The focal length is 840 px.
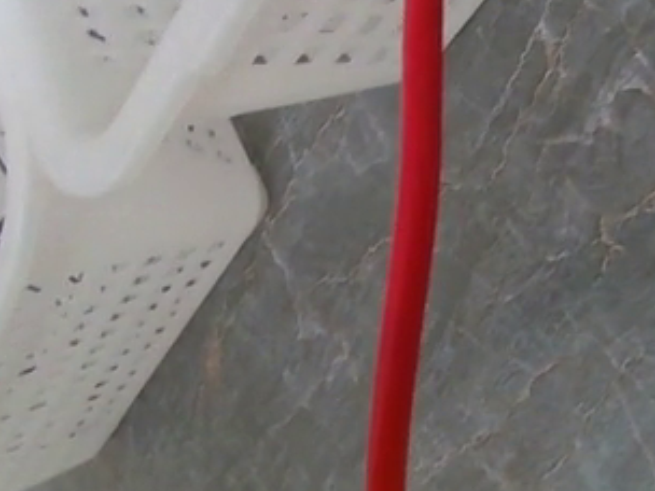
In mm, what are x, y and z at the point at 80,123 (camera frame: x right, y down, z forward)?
(-56, -28, 202)

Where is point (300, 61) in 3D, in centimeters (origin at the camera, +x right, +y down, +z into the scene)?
(-0.6, -4.1, 19.1)

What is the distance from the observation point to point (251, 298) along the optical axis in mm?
329

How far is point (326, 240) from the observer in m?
0.29

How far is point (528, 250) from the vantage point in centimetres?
22.5

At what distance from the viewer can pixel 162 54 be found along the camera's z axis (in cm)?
16.3

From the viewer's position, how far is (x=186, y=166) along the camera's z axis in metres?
0.28

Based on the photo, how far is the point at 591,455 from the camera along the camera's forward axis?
20.8cm

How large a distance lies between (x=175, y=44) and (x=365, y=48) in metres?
0.06

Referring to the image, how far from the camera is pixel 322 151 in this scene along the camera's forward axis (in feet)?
0.97

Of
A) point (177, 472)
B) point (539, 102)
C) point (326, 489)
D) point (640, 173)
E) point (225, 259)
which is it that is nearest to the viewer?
point (640, 173)

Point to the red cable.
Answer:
(414, 156)

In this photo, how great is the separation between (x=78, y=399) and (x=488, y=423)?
6.99 inches

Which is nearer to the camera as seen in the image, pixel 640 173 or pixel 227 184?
pixel 640 173

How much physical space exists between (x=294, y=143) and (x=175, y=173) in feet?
0.16

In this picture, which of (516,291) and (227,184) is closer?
(516,291)

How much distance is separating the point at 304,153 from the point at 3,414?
137 millimetres

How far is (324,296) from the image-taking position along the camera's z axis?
0.965ft
